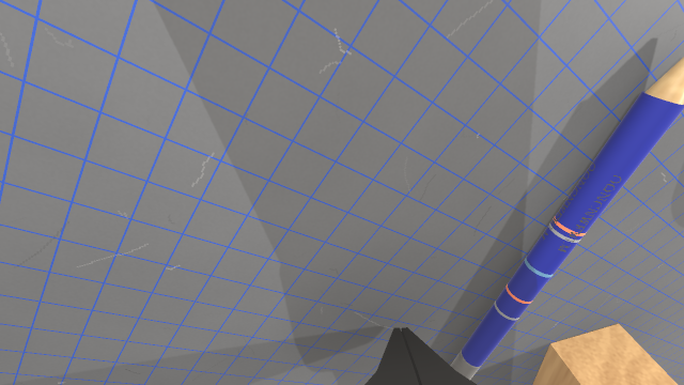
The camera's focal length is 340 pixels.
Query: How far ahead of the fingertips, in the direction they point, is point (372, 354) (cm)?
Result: 0.7
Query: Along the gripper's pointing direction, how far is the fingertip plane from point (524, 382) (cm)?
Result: 4.4
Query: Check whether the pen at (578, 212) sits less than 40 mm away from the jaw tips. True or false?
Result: false
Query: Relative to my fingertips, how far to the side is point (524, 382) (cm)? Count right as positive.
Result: 8.0
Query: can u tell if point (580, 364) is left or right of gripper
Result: right
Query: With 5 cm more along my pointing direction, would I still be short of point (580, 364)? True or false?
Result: false
